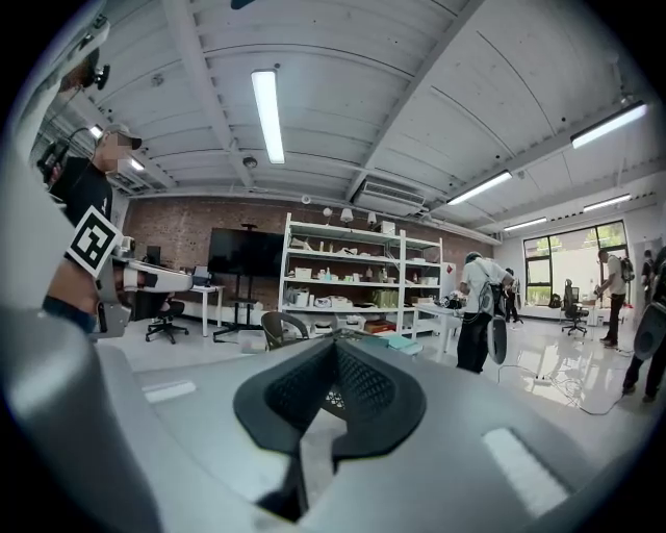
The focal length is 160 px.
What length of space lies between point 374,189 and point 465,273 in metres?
1.912

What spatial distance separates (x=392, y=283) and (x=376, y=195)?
1.571 m

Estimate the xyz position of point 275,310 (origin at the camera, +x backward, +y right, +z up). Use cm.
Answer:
(-268.1, -112.8, -86.4)

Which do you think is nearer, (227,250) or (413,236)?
(227,250)

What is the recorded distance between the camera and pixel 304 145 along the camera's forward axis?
6.171ft

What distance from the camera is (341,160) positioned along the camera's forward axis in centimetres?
219.1

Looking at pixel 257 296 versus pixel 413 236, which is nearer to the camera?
pixel 257 296

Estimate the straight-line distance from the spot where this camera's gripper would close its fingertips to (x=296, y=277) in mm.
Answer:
2189

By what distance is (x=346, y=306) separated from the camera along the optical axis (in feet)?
7.789

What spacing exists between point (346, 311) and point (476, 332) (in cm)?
171.0

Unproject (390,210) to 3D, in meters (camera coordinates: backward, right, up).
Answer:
(-3.127, 1.131, 1.112)

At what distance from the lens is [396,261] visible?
2.583m

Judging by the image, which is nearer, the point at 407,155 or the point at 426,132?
the point at 426,132

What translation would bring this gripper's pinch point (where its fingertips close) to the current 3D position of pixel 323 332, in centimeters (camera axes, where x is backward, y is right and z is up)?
(-216.1, -20.7, -100.3)

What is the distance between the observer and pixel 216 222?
2.576m

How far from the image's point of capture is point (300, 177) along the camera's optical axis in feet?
8.728

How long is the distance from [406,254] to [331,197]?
207.6 cm

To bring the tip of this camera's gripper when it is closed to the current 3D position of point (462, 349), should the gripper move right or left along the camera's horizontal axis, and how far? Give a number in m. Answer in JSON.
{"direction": "right", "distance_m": 1.284}

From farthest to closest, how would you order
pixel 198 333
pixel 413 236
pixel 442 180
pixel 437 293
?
1. pixel 413 236
2. pixel 437 293
3. pixel 442 180
4. pixel 198 333

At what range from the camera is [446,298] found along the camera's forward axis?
5.216 ft

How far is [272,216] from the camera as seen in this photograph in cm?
280.3

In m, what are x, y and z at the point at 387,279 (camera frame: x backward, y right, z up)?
(-2.566, 0.851, -0.273)

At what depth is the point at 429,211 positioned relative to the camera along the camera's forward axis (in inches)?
123.55

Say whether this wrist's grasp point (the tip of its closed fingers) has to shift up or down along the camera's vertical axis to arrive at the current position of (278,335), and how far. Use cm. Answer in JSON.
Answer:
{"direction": "down", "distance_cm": 67.1}

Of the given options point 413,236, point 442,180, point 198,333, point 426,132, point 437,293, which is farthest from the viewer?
point 413,236

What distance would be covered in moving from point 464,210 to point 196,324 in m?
6.300

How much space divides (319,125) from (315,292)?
8.402ft
